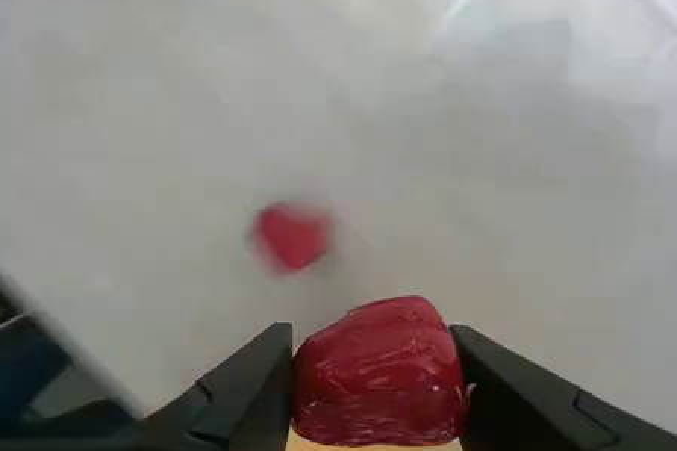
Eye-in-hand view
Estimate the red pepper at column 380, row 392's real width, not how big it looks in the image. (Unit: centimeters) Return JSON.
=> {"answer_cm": 3.0}
